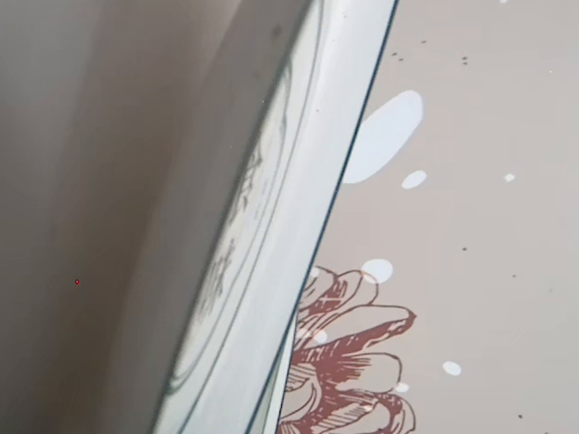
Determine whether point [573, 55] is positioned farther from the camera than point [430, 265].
No
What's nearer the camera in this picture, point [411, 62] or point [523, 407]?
Point [411, 62]
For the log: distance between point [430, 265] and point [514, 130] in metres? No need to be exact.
0.10m
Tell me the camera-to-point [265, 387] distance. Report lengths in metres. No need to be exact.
0.20m
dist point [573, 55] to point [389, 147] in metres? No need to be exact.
0.09m
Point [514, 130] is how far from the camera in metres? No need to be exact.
0.37m
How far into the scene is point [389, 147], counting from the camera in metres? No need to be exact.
0.39m
